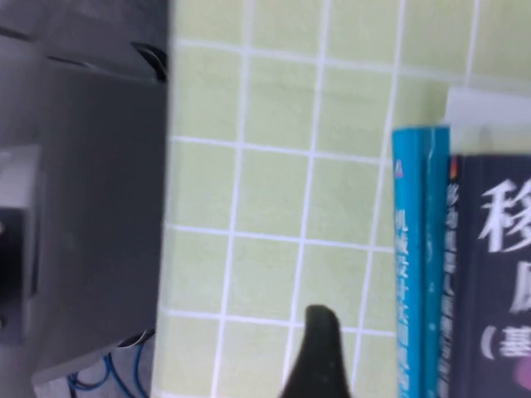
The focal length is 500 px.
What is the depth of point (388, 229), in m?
0.284
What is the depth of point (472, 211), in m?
0.222
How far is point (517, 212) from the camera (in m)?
0.222
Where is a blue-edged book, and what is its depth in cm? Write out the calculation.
Position in the image: (421, 148)
Opposite edges: (396, 262), (442, 262)
Apparent size = 442 - 396 = 46 px
Actual size ≈ 2.2 cm
Depth = focal length · actual size / apparent size = 500 · 2.2 / 46 = 23.9 cm
